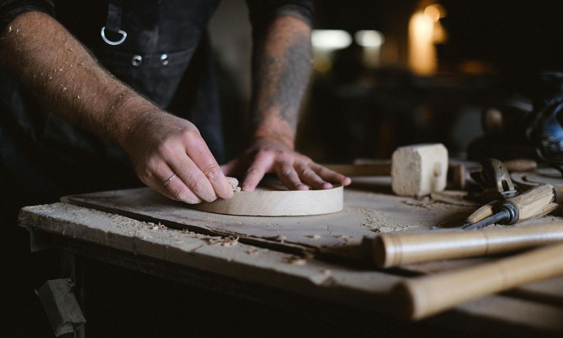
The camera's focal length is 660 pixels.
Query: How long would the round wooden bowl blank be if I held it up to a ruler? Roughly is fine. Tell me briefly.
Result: It comes to about 21 centimetres.
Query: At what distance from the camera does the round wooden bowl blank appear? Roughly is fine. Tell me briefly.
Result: I'd say 91 centimetres.
